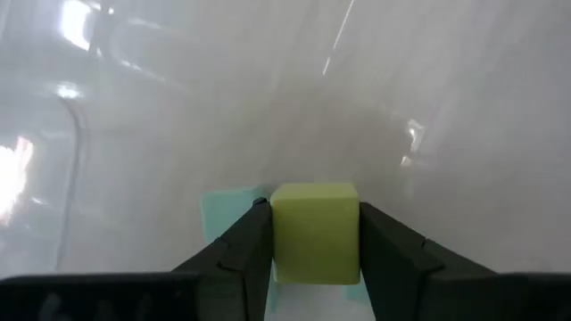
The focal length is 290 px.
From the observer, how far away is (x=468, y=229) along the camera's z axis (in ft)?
0.440

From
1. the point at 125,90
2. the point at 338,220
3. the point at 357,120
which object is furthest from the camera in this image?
the point at 125,90

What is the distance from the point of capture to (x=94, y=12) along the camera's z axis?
0.163 metres

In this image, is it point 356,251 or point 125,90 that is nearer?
point 356,251

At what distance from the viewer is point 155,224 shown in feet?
0.527

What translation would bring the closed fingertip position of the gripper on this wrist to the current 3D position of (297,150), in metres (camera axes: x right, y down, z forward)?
(-0.005, -0.026, 0.037)

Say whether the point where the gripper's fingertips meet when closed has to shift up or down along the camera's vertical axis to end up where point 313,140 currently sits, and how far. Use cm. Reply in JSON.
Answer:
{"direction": "up", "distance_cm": 3.0}

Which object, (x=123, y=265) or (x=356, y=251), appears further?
(x=123, y=265)

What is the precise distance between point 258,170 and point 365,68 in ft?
0.241

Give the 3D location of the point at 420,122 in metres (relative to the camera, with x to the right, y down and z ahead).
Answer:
(0.063, -0.019, 0.136)

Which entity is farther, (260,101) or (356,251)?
(260,101)

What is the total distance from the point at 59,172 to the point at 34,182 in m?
0.020

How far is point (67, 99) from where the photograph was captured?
0.168 metres

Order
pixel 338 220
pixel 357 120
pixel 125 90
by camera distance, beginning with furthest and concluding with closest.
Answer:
pixel 125 90, pixel 357 120, pixel 338 220

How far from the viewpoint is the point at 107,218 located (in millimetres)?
165

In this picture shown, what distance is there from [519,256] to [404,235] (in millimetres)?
96

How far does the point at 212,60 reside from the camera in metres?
0.152

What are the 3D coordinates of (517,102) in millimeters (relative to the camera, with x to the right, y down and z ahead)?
(104, -27, 129)

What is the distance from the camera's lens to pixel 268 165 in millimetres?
149

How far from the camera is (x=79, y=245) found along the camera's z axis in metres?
0.169

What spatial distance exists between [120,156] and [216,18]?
9.3 cm

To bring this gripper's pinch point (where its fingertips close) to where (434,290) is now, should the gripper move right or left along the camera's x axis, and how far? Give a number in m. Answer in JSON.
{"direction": "right", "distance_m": 0.019}

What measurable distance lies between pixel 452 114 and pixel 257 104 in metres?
0.094

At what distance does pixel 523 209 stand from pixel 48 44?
0.268 metres

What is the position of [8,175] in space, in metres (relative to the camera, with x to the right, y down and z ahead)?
(-0.172, 0.007, 0.176)

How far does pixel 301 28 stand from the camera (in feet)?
0.475

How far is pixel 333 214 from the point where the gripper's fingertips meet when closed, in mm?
17
